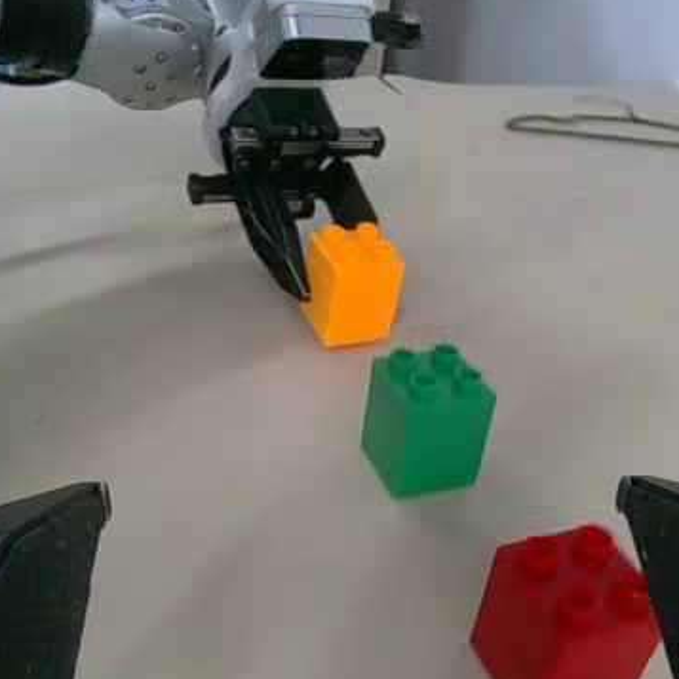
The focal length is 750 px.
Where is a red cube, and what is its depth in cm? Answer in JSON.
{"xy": [565, 636], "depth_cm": 17.2}
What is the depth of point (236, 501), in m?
0.252
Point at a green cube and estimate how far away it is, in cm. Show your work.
Pixel: (430, 406)
Edge pixels: (429, 352), (429, 493)
Size in the image = 493 - 352 = 141 px
Actual size ~ 4.9 cm
Depth = focal length * actual size / size in the image = 750 * 4.9 / 141 = 26.1 cm
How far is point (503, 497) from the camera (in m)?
0.263
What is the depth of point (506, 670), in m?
0.194
